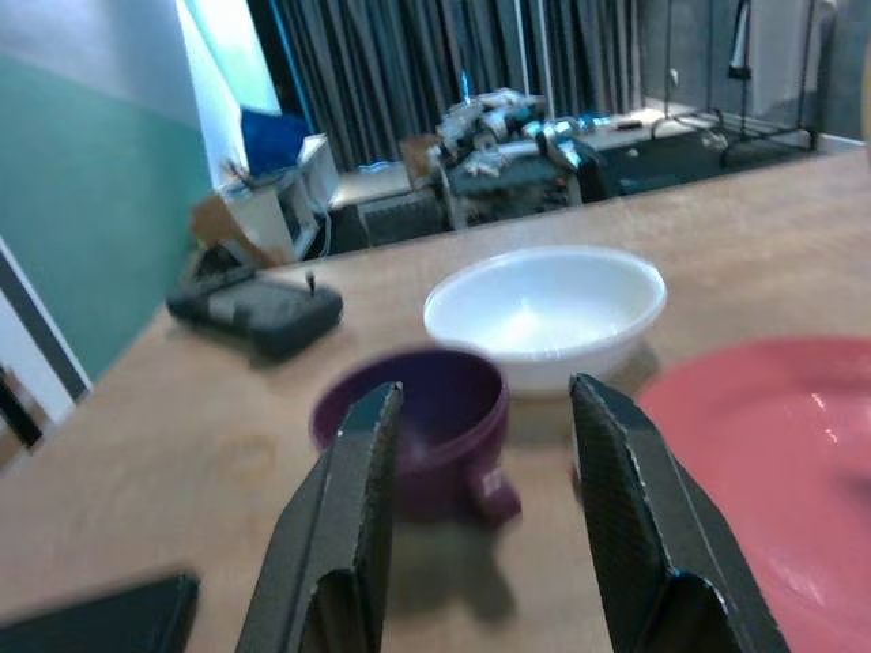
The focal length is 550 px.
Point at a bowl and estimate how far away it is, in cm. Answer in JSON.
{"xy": [554, 313], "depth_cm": 41.4}
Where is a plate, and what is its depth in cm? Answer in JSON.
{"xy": [766, 421], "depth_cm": 27.6}
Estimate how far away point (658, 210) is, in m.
0.62
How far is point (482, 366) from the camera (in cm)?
27.8
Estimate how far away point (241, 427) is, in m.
0.39
